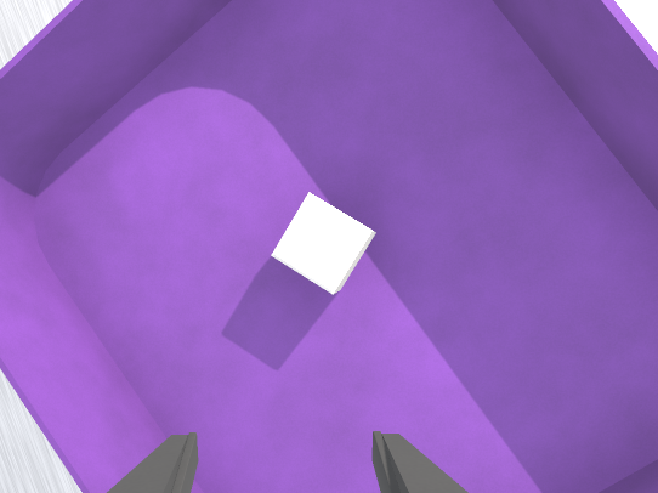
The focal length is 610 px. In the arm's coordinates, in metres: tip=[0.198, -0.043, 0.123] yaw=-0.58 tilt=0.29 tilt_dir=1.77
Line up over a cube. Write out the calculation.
Cube: pixel (323, 243)
Where the gripper would land: (351, 341)
Gap right in the picture ≈ -0.008 m
Gap up in the picture ≈ 0.049 m
Picture right, in the arm's axes = (cos(yaw), sin(yaw)) = (cos(-0.58), sin(-0.58)) = (0.836, -0.548)
Picture up, in the arm's axes = (-sin(yaw), cos(yaw)) = (0.548, 0.836)
Move = gap right × picture right + gap up × picture up = -0.008 × (0.836, -0.548) + 0.049 × (0.548, 0.836) = (0.020, 0.045) m
New position = tip + move = (0.198, -0.043) + (0.020, 0.045) = (0.218, 0.002) m
Distance to move = √(0.020² + 0.045²) = 0.049 m
Lined up before the move (within 0.02 m)? 0.049 ≥ 0.02, so no
